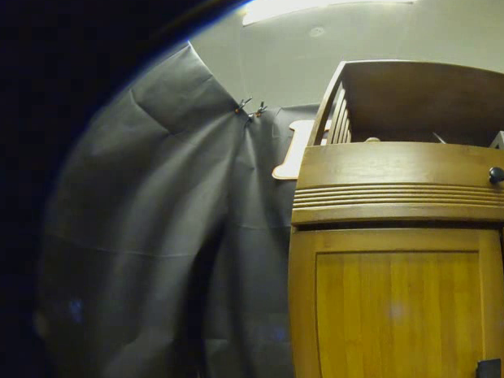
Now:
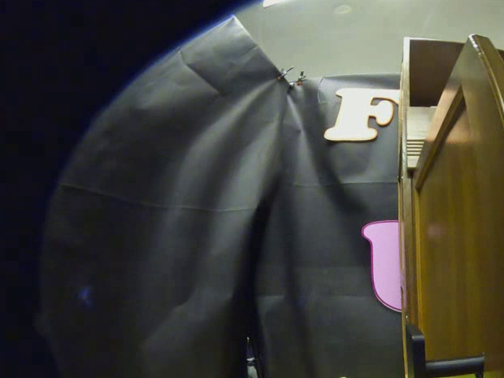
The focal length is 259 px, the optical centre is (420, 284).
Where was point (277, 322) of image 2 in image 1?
[224, 364]
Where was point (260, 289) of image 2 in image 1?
[207, 332]
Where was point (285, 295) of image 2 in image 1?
[231, 339]
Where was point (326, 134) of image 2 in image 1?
[274, 172]
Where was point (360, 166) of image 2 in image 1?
hidden
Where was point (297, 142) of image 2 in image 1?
[249, 181]
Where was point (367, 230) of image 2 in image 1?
hidden
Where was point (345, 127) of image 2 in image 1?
[295, 164]
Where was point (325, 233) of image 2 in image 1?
[269, 277]
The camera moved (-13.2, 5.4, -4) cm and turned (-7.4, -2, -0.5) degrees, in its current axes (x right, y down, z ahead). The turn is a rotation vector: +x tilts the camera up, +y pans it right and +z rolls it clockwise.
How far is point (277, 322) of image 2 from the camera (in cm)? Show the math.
Match in image 1: (224, 364)
Lens distortion: too large to triangulate
Depth by eye ≈ 60.1 cm
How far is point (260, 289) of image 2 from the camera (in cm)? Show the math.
Match in image 1: (207, 332)
Lens distortion: too large to triangulate
Depth by eye ≈ 56.4 cm
